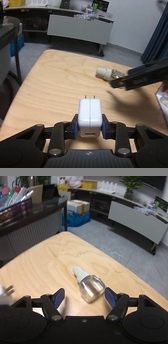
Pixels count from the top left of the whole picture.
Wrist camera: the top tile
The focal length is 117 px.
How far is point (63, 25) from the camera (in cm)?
91.9
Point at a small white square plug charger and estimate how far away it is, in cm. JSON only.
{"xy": [90, 116], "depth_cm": 12.4}
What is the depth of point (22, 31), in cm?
96.5
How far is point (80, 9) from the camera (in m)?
1.105
